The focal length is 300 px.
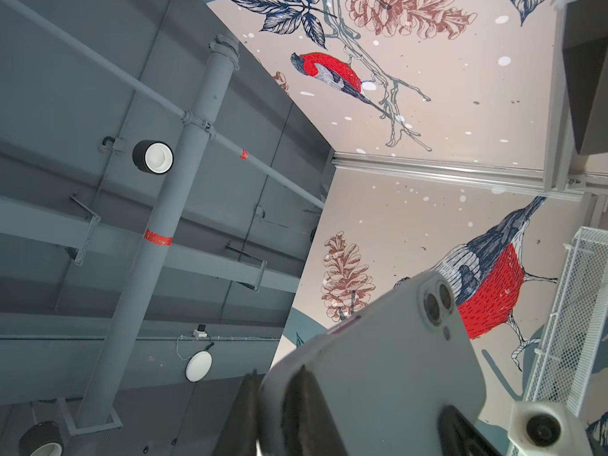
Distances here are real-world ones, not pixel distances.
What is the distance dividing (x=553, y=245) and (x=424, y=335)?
647 mm

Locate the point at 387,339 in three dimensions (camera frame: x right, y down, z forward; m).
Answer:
(0.035, 0.044, 0.133)

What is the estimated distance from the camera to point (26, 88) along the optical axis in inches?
66.89

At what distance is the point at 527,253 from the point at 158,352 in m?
2.343

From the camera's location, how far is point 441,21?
16.18 inches

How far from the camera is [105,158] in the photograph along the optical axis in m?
2.118

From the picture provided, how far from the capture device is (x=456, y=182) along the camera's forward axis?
2.493ft

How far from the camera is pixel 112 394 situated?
170.4cm

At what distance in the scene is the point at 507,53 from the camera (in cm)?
42.4

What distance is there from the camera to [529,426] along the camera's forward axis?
21.6 centimetres

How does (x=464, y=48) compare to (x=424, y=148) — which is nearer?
(x=464, y=48)

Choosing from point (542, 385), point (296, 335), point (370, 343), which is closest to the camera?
point (370, 343)

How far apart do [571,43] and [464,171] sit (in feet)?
1.421

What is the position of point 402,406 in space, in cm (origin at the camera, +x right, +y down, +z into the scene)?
(4.0, 6.9, 13.1)

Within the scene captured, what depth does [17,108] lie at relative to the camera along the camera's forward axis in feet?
5.545

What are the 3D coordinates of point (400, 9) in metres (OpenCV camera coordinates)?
(0.130, -0.280, 0.416)

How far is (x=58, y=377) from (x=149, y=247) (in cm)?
97.0

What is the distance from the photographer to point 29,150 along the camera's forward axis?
178.4 centimetres

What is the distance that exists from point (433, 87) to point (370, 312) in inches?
20.46

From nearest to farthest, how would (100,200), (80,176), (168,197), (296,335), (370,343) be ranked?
(370,343) → (296,335) → (168,197) → (80,176) → (100,200)

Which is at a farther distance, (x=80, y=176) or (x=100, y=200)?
(x=100, y=200)

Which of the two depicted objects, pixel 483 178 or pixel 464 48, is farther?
pixel 483 178

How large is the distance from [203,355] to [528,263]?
95.92 inches
